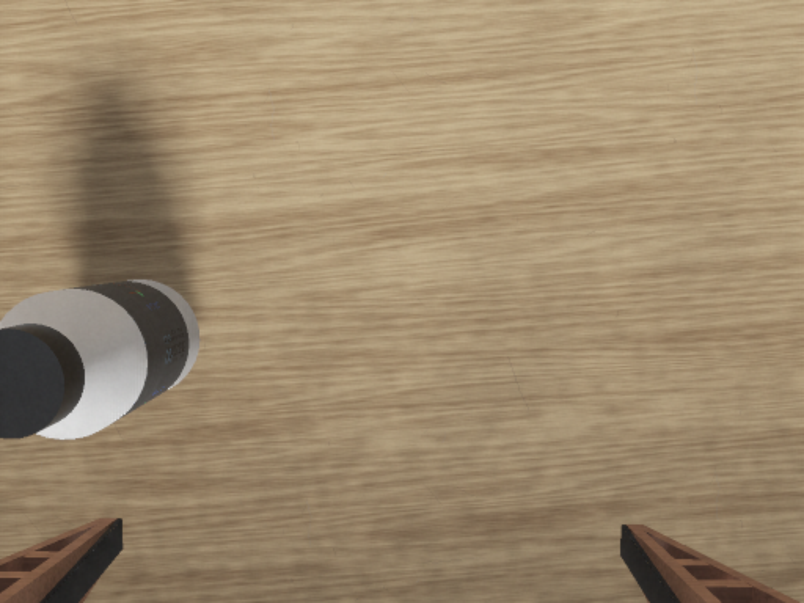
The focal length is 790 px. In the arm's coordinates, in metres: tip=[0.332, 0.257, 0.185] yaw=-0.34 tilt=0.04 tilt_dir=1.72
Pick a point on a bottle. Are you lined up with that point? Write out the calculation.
Bottle: at (91, 357)
Where the gripper would land: (396, 382)
Gap right in the image ≈ -0.086 m
Gap up in the image ≈ 0.021 m
Image right, in the arm's axes = (cos(yaw), sin(yaw)) = (cos(-0.34), sin(-0.34)) = (0.943, -0.333)
Image up, in the arm's axes = (-sin(yaw), cos(yaw)) = (0.333, 0.943)
Move = gap right · image right + gap up · image up = -0.086 · (0.943, -0.333) + 0.021 · (0.333, 0.943) = (-0.074, 0.048) m
Target = tip + move = (0.332, 0.257) + (-0.074, 0.048) = (0.258, 0.305) m
Length of the move = √((-0.074)² + 0.048²) = 0.088 m
Lined up (within 0.02 m)? 0.088 ≥ 0.02, so no
